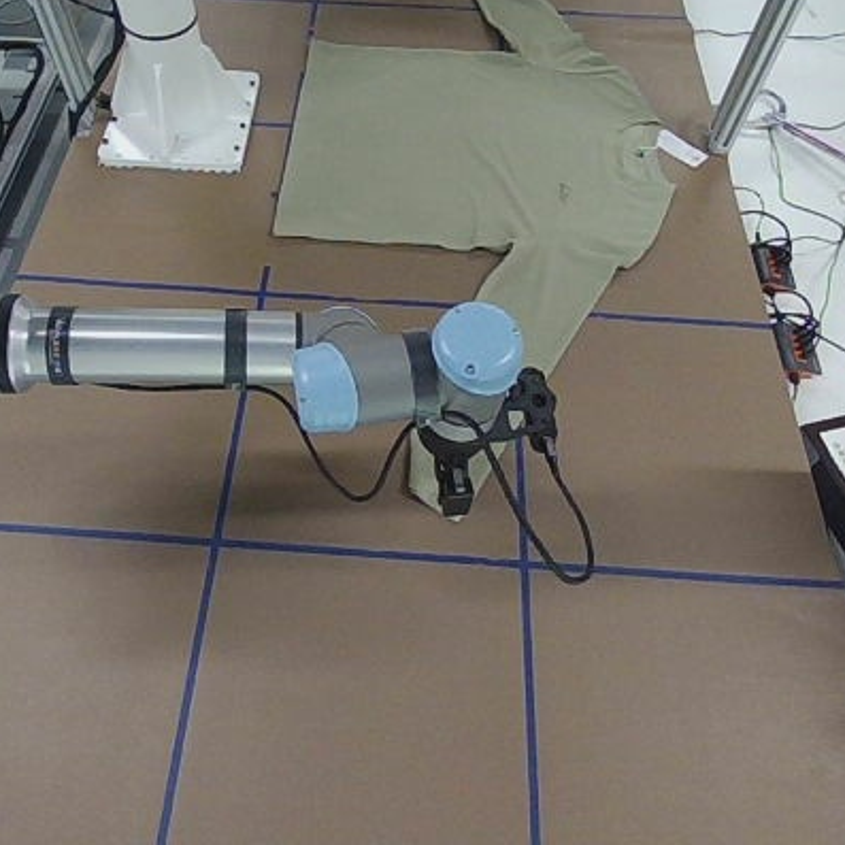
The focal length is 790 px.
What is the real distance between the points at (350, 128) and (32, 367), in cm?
88.7
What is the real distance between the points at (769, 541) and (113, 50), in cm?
125.5
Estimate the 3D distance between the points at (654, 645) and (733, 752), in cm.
13.1
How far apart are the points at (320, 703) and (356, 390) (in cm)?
47.2
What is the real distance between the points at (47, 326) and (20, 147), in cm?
203.6
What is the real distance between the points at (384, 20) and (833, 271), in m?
1.01
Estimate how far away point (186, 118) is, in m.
1.41
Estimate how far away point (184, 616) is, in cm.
97.0
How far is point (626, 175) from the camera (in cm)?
140.0
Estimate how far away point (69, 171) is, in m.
1.40
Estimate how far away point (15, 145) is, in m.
2.49
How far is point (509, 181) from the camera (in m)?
1.39
